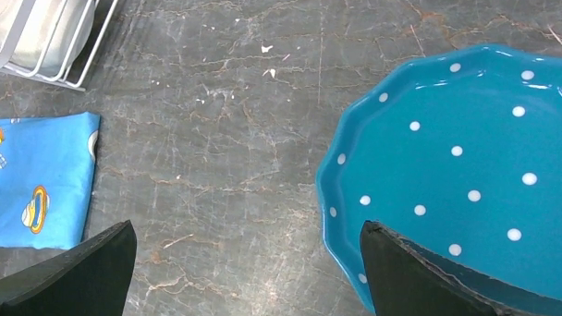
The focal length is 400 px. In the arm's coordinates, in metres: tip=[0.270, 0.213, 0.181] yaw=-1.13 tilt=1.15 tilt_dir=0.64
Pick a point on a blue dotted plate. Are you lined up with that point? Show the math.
Blue dotted plate: pixel (485, 156)
Spot straight below the gripper: (333, 250)
Gap right in the picture ≈ 0.102 m
Gap up in the picture ≈ 0.060 m
Picture right, in the arm's axes = (cos(yaw), sin(yaw)) = (cos(-1.13), sin(-1.13)) = (0.427, -0.904)
Picture up, in the arm's axes = (-sin(yaw), cos(yaw)) = (0.904, 0.427)
Move = gap right * picture right + gap up * picture up = 0.102 * (0.427, -0.904) + 0.060 * (0.904, 0.427) = (0.098, -0.067) m
New position = tip + move = (0.270, 0.213) + (0.098, -0.067) = (0.368, 0.146) m
Length of the move = sqrt(0.098^2 + (-0.067)^2) = 0.119 m
Lined up (within 0.02 m)? 0.119 >= 0.02, so no
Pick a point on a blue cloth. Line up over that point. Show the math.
Blue cloth: pixel (23, 207)
Spot straight below the gripper: (333, 250)
Gap right in the picture ≈ -0.332 m
Gap up in the picture ≈ 0.053 m
Picture right, in the arm's axes = (cos(yaw), sin(yaw)) = (cos(-1.13), sin(-1.13)) = (0.427, -0.904)
Picture up, in the arm's axes = (-sin(yaw), cos(yaw)) = (0.904, 0.427)
Move = gap right * picture right + gap up * picture up = -0.332 * (0.427, -0.904) + 0.053 * (0.904, 0.427) = (-0.094, 0.323) m
New position = tip + move = (0.270, 0.213) + (-0.094, 0.323) = (0.176, 0.536) m
Length of the move = sqrt((-0.094)^2 + 0.323^2) = 0.336 m
Lined up already (within 0.02 m)? 0.336 >= 0.02, so no
